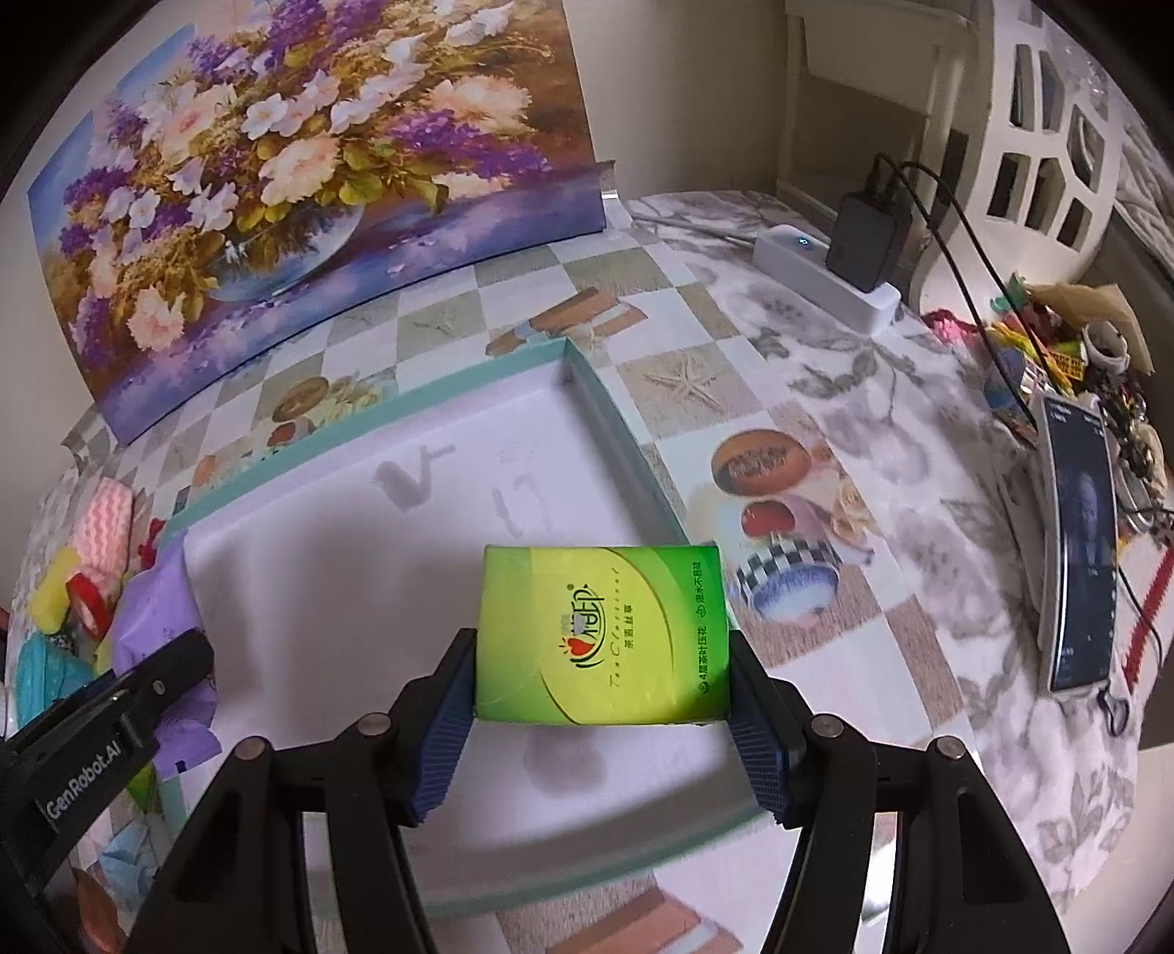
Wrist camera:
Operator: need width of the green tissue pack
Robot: The physical width of the green tissue pack comes out to 6.1 centimetres.
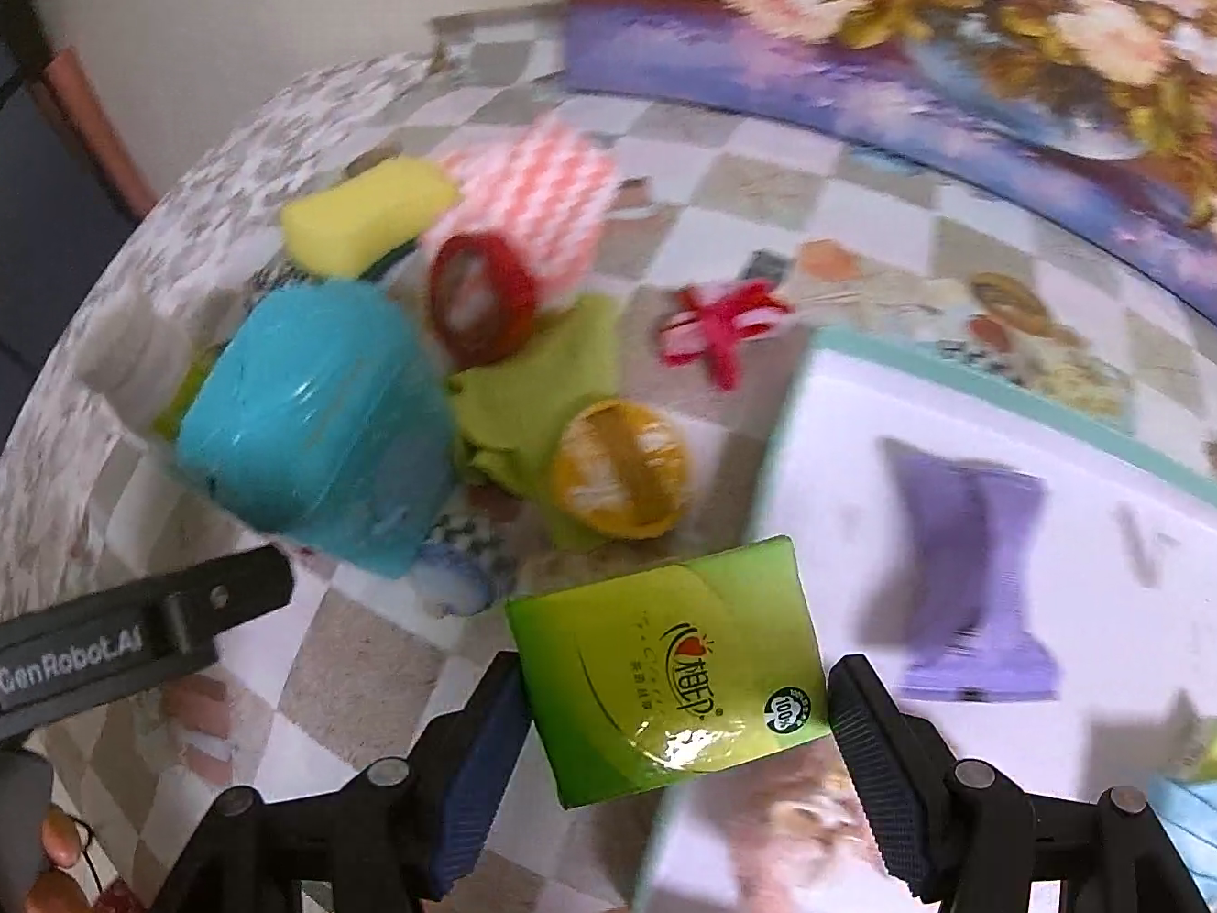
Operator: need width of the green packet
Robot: The physical width of the green packet comes out to 6.1 centimetres.
